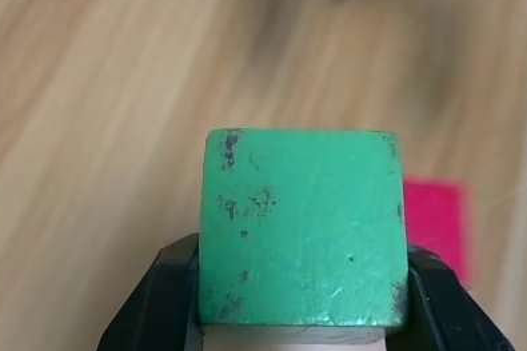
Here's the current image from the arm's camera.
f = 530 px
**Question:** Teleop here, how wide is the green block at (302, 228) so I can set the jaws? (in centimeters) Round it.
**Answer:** about 4 centimeters

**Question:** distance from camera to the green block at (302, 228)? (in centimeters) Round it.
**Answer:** about 10 centimeters

